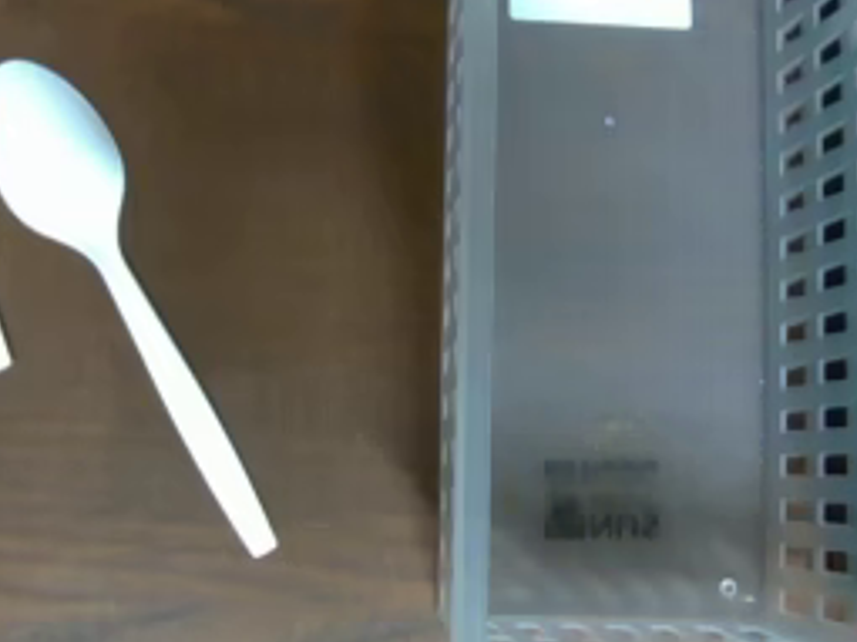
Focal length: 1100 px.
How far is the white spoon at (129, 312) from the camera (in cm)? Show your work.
True size ≈ 16.6 cm
Edge pixels: (7, 66), (250, 553)
Size in the image = √((250 − 7)² + (553 − 66)²) = 544 px
Depth = focal length × true size / size in the image = 1100 × 16.6 / 544 = 33.6 cm
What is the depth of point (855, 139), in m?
0.304
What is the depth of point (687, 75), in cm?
35.3
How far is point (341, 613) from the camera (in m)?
0.327
